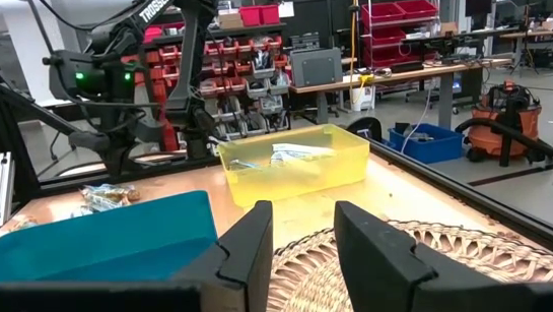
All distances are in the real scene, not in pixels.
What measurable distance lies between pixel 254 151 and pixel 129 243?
1.011 feet

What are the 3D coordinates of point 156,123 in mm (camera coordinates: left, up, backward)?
(230, 62, -628)

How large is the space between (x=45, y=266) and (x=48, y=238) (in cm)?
4.0

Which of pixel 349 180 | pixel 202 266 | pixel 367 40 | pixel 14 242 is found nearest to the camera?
pixel 202 266

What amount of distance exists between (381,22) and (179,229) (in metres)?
4.219

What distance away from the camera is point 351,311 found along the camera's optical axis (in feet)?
1.010

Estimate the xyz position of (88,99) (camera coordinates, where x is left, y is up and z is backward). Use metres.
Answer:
(0.315, 0.095, -0.544)

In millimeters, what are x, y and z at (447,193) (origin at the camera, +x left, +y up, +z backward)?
(-267, -59, -515)

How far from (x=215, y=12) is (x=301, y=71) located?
170.7 cm

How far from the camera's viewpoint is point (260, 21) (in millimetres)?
2674

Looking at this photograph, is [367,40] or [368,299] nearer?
[368,299]

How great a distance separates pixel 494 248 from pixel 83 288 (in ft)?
1.412

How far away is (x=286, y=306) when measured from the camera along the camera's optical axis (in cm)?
31.7

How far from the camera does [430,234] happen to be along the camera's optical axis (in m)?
0.402

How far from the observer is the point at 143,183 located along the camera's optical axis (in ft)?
2.335

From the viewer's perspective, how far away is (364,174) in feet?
1.964

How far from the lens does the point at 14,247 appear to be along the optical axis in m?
0.391

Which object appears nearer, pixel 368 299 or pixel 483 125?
pixel 368 299

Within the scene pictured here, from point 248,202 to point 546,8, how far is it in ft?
17.335

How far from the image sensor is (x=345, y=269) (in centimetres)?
9.5

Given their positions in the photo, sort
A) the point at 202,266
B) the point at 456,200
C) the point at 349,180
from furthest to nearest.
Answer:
the point at 349,180
the point at 456,200
the point at 202,266

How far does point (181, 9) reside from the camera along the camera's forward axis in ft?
2.320
